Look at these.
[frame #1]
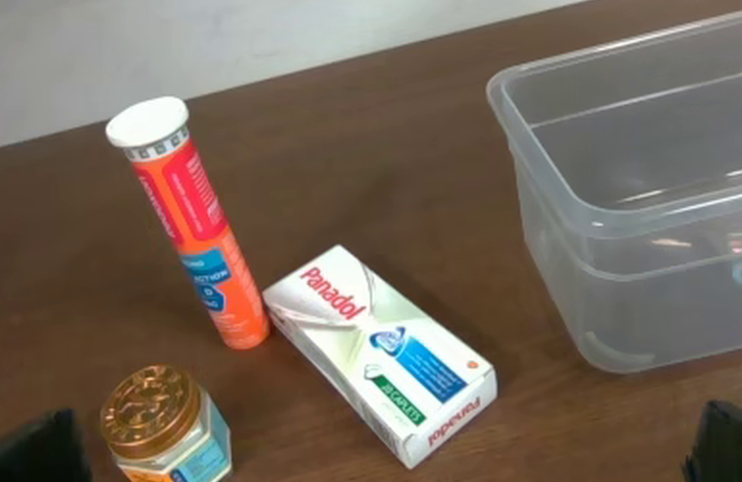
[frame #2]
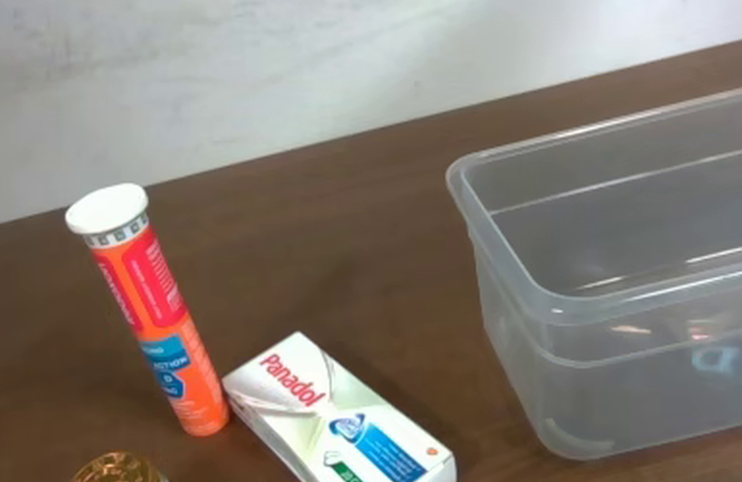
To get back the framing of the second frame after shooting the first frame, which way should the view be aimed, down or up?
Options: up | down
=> up
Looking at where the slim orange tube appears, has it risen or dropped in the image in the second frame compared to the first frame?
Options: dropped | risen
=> dropped
